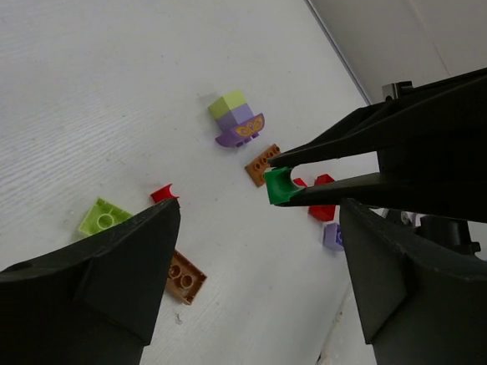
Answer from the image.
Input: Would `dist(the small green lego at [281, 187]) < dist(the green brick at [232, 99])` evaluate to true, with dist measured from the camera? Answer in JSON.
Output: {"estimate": "yes"}
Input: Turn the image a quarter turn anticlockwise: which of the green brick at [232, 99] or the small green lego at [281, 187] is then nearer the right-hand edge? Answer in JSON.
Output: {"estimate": "the small green lego"}
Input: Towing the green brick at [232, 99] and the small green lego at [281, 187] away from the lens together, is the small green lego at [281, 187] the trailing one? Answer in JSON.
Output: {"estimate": "yes"}
